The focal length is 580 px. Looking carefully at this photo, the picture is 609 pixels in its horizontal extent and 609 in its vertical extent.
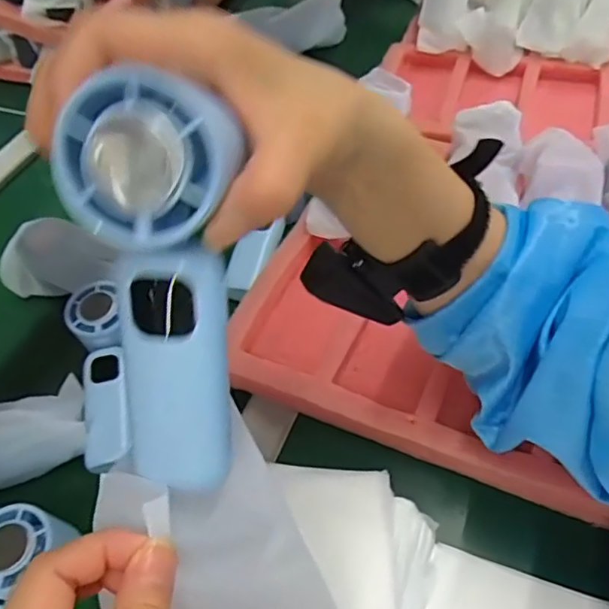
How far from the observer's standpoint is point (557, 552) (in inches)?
14.92

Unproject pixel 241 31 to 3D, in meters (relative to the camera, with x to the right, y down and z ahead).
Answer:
(-0.023, -0.101, 0.219)

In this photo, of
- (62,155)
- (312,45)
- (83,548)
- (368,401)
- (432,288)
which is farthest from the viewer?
(312,45)

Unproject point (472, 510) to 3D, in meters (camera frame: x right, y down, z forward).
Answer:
(0.118, 0.145, 0.404)

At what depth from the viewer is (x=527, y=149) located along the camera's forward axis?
53.5 cm

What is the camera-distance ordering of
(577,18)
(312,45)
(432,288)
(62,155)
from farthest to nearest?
(312,45), (577,18), (432,288), (62,155)

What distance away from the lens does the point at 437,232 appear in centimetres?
30.7

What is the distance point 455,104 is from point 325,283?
1.538 ft

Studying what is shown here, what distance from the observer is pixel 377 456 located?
43.6 centimetres

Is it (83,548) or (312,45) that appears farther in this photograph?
(312,45)

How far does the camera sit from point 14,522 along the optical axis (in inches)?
14.60

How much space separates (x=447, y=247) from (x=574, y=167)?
270 millimetres

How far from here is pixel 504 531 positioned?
0.393 m

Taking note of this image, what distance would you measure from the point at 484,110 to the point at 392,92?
9.3 centimetres

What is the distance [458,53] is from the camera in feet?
2.292

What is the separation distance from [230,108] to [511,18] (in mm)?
597

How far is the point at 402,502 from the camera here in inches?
15.24

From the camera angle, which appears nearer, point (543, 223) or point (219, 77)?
point (219, 77)

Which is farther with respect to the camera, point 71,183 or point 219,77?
point 219,77

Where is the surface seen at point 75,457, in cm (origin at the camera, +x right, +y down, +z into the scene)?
(-17.7, 11.8, 44.8)

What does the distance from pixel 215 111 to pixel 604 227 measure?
24.9 cm

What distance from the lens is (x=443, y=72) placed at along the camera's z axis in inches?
27.97

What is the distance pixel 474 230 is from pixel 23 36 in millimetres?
665
